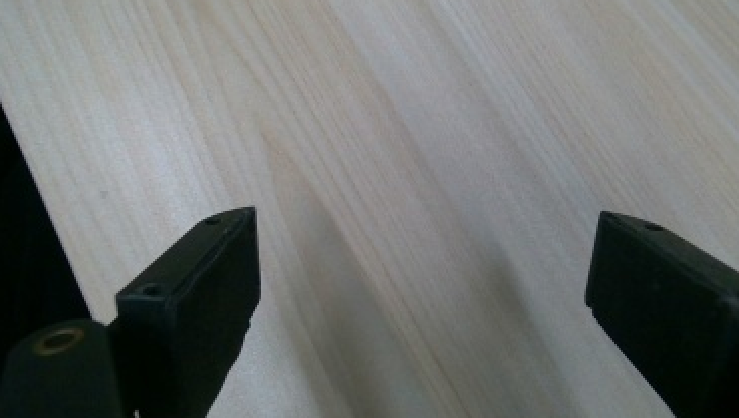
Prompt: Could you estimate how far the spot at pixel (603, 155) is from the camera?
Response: about 13.2 cm

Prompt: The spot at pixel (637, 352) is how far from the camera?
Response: about 7.5 cm

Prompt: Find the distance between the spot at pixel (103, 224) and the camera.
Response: about 13.4 cm

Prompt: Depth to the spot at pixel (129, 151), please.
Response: about 13.8 cm

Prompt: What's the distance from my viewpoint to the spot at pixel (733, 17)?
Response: about 13.8 cm

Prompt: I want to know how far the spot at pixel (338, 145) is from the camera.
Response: about 13.6 cm

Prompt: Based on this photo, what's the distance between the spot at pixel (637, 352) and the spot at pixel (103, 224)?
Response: about 14.2 cm

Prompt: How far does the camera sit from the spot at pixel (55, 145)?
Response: about 13.9 cm

